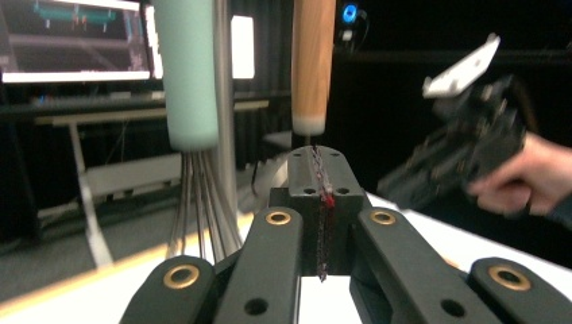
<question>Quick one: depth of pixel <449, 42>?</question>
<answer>44.9 in.</answer>
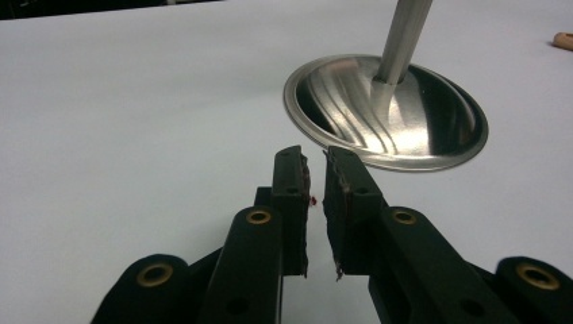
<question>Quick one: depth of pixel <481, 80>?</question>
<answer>10.2 in.</answer>
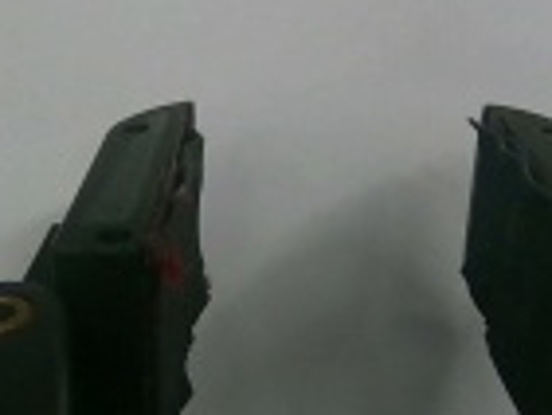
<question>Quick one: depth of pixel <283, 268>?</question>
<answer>4.7 in.</answer>
